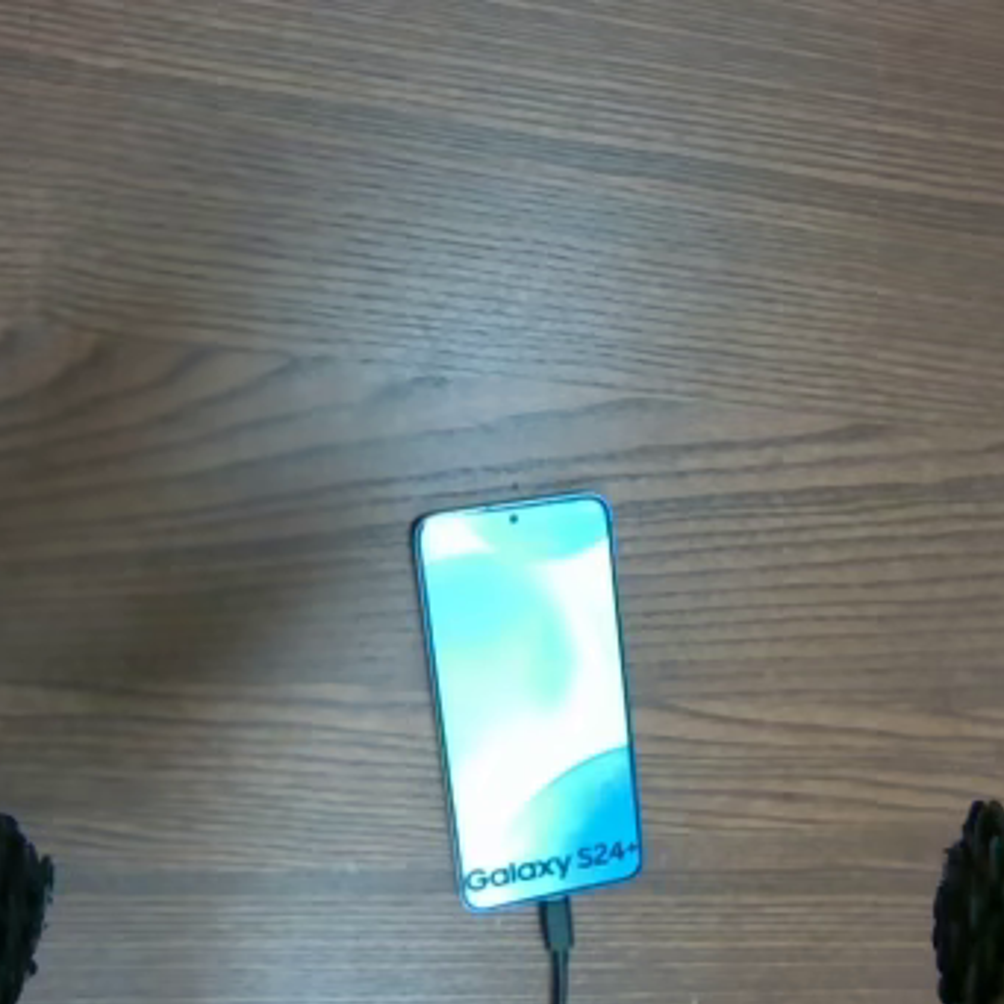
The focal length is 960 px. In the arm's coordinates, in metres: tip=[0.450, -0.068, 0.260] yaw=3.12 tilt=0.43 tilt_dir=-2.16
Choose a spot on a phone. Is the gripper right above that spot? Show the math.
Phone: pixel (516, 575)
Going straight down, the gripper lands at: (325, 555)
Gap right in the picture ≈ 0.070 m
Gap up in the picture ≈ -0.007 m
Picture right, in the arm's axes = (cos(yaw), sin(yaw)) = (cos(3.12), sin(3.12)) = (-1.000, 0.022)
Picture up, in the arm's axes = (-sin(yaw), cos(yaw)) = (-0.022, -1.000)
Move = gap right × picture right + gap up × picture up = 0.070 × (-1.000, 0.022) + (-0.007) × (-0.022, -1.000) = (-0.070, 0.009) m
Goal = tip + move = (0.450, -0.068) + (-0.070, 0.009) = (0.380, -0.059) m
Distance to move = √((-0.070)² + 0.009²) = 0.071 m
Lined up (within 0.02 m)? 0.071 ≥ 0.02, so no
